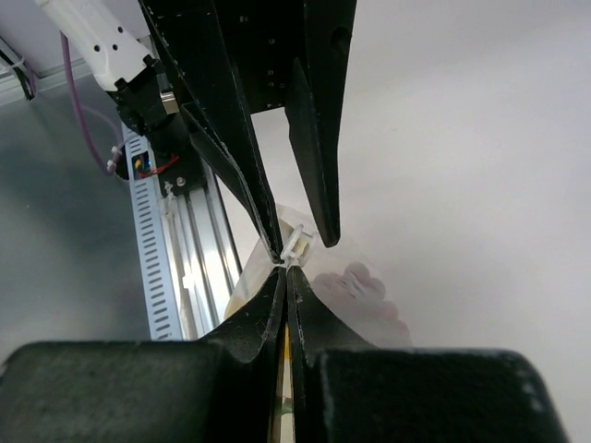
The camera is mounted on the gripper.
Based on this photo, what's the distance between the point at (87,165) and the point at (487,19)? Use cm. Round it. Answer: approximately 72 cm
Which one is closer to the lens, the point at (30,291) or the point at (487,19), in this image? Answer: the point at (30,291)
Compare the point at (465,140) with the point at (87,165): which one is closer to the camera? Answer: the point at (465,140)
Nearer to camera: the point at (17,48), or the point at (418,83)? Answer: the point at (418,83)
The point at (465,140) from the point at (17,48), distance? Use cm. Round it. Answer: approximately 80 cm
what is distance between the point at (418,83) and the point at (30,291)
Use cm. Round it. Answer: approximately 66 cm
